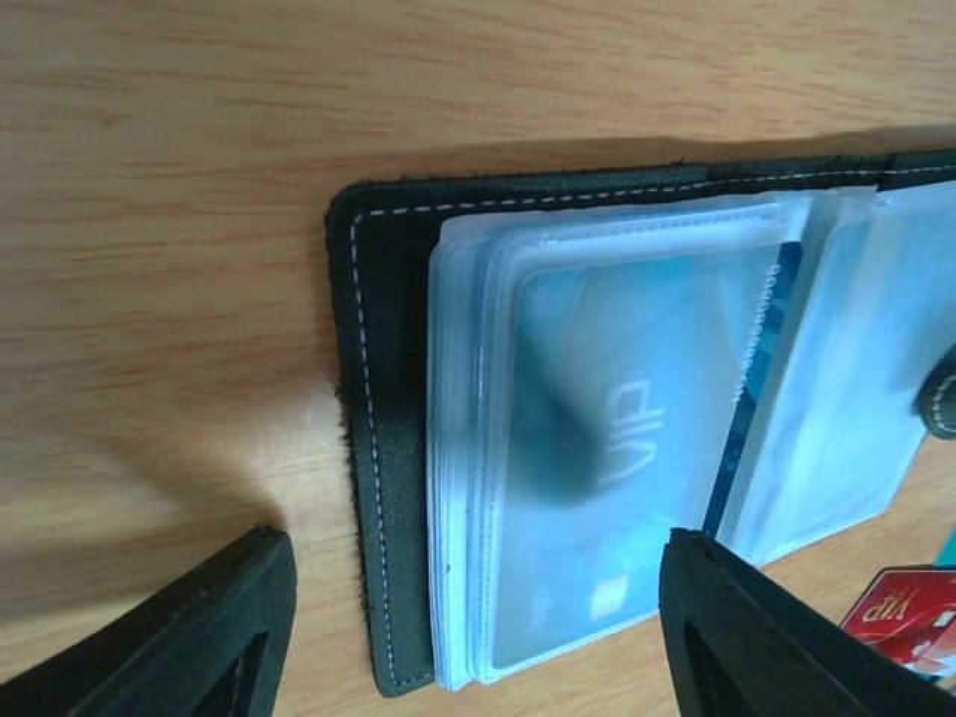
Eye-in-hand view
Check: the card holder near (x=383, y=227) lies to the left of the end effector? (yes/no)
yes
In order to align with the red VIP card, should the arm translate left or right? Tell me briefly.
The answer is right.
Check the wrist cam and decide if the hand goes up or down to aim at the card holder near (x=383, y=227). Tell me briefly.
Up, in its own frame.
Advance the TCP 40 millimeters along its approach direction: would it remain short of the red VIP card? (yes/no)
yes
